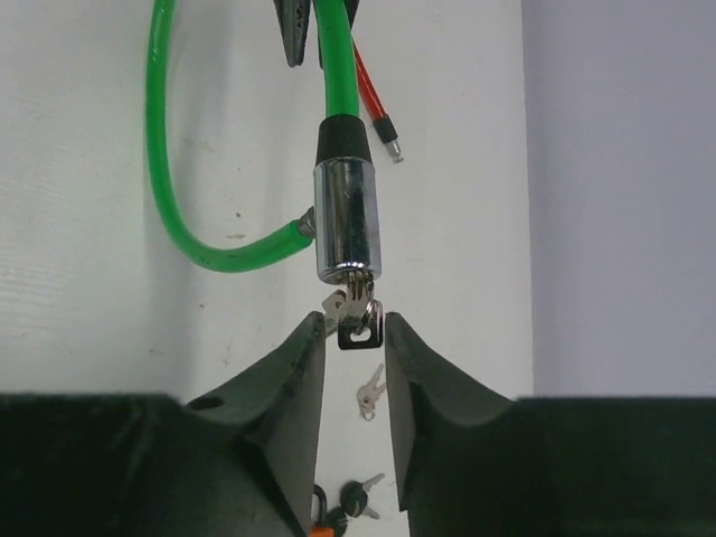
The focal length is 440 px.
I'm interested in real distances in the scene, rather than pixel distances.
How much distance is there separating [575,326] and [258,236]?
482 mm

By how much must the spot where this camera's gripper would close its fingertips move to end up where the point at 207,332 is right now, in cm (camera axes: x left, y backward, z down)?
(10.3, -14.8, 2.4)

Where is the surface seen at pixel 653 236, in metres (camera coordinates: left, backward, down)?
(-0.382, -0.560, -0.046)

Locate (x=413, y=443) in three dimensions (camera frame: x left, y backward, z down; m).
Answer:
(-0.009, -0.075, 0.030)

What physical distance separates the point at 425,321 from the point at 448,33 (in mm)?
377

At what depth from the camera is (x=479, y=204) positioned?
56.1 centimetres

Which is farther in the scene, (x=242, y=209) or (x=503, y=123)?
(x=503, y=123)

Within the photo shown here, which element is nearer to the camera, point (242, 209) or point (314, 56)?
point (242, 209)

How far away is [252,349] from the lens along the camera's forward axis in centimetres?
31.9

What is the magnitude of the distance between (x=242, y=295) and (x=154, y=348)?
7.0cm

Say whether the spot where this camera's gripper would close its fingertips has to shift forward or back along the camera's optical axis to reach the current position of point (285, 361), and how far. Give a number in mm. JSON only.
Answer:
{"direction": "back", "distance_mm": 51}

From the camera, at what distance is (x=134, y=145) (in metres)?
0.28

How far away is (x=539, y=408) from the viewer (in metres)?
0.03

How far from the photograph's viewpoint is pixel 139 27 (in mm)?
289

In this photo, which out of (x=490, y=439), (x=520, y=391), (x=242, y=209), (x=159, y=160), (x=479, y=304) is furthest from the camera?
(x=520, y=391)

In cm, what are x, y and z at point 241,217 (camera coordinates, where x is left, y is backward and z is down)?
(8.8, -32.5, -4.0)

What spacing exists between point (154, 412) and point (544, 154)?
75.2cm

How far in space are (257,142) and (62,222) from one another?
0.494 feet

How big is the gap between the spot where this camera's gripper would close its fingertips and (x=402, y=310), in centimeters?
29.0

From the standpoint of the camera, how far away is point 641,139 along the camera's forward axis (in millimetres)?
592

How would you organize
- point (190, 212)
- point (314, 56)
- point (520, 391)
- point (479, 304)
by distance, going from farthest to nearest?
1. point (520, 391)
2. point (479, 304)
3. point (314, 56)
4. point (190, 212)

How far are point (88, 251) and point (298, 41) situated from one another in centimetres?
17.0

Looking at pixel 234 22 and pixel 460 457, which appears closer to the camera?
pixel 460 457

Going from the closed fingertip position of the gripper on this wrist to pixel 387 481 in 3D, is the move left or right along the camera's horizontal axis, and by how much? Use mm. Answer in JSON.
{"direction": "right", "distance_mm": 27}

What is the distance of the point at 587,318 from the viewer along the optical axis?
600mm

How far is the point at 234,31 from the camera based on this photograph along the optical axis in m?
0.34

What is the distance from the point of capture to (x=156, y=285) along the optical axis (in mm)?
278
